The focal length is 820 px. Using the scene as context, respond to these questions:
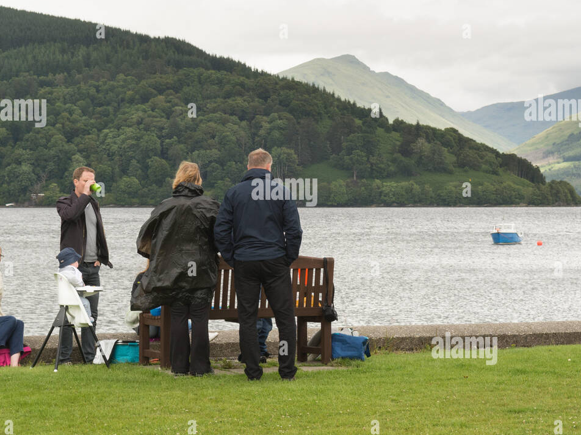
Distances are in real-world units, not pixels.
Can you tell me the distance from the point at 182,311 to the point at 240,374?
3.03 ft

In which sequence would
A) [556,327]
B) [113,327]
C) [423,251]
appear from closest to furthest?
[556,327]
[113,327]
[423,251]

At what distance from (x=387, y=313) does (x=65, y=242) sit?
2361 cm

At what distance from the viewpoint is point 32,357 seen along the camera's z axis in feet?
32.7

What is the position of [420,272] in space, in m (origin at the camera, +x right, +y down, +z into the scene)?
(8.39, 3.57, 53.31)

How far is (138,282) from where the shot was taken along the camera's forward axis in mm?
9252

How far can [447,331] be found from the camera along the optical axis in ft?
36.4

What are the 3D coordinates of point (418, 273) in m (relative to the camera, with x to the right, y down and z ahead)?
(8.12, 3.59, 52.34)

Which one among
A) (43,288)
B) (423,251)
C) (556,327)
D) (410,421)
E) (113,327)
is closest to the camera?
(410,421)

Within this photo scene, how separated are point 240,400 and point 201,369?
1.29 meters

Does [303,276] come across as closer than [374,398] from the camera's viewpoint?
No

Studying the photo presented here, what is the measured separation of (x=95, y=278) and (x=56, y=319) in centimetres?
88

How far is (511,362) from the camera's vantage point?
31.4 ft

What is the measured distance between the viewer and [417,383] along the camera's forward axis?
27.2 feet

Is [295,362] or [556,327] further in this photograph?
[556,327]

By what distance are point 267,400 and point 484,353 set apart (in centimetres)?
390

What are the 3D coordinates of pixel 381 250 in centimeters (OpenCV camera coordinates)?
(841, 309, 7644)

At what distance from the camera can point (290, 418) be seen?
6.72 m

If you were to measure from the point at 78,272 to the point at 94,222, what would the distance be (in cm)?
90

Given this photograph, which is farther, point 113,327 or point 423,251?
point 423,251

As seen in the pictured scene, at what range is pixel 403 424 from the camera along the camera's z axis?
6.53 m

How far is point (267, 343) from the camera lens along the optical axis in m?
10.2

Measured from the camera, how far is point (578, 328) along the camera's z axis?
11.7 meters
